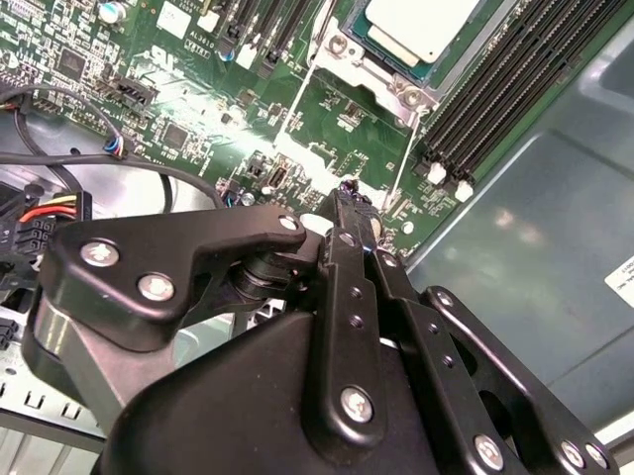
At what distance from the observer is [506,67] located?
0.20 metres

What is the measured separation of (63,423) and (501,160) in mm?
287

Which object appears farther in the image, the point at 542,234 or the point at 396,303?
the point at 542,234

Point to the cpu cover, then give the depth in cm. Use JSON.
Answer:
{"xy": [402, 90], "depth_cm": 19.9}

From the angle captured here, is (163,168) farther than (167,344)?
Yes

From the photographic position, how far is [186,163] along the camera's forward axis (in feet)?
0.73

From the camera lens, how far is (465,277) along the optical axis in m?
0.21

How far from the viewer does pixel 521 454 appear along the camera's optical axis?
85mm

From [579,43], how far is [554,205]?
85 millimetres

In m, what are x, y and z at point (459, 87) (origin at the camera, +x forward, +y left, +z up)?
(0.203, -0.075, 0.077)

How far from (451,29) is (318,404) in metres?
0.18

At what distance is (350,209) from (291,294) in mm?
51

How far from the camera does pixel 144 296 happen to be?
67 mm

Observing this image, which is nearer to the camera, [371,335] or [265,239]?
[371,335]

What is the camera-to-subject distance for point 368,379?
0.229 feet

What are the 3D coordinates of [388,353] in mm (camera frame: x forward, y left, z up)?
(92, -17, -28)

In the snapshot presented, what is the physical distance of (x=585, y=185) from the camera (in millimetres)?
170

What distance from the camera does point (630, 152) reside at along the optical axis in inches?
6.23
